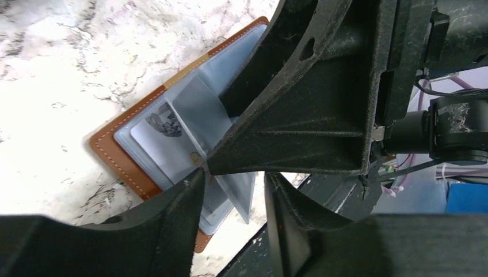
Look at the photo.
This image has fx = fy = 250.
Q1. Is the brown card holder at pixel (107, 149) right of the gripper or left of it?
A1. To line up with the brown card holder, the gripper must shift left.

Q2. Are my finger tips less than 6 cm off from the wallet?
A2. yes

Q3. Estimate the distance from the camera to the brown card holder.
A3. The picture puts the brown card holder at a depth of 13.9 cm.

